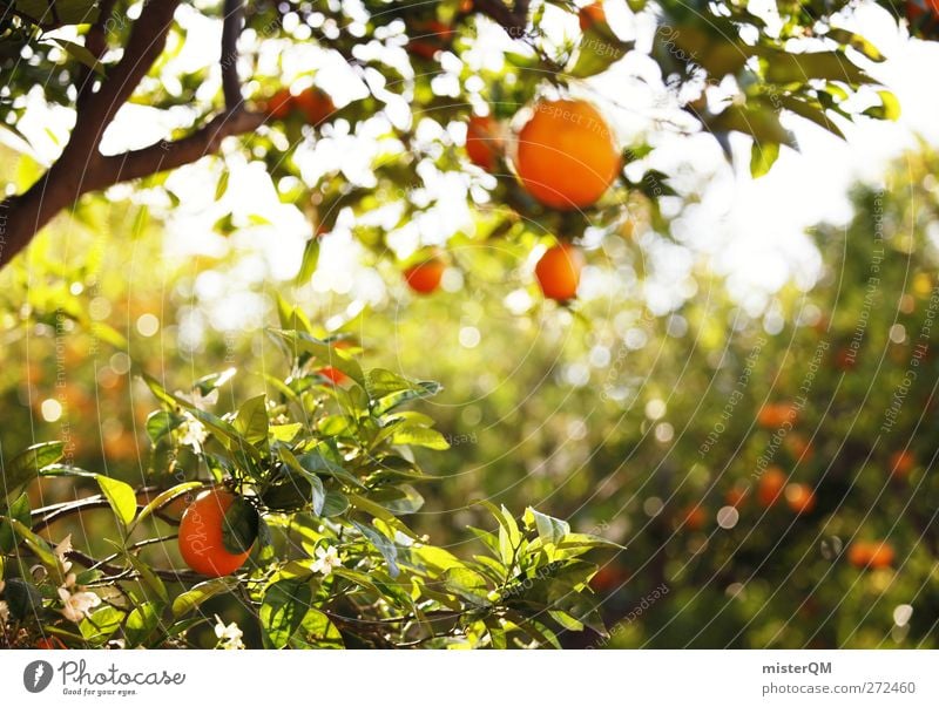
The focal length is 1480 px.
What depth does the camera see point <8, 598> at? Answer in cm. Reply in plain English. 95 centimeters or so.
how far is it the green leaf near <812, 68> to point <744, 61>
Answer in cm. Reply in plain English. Straight line: 5 centimeters.
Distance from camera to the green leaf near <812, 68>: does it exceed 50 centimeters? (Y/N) Y
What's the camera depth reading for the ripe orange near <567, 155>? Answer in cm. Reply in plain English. It's 106 centimeters away.
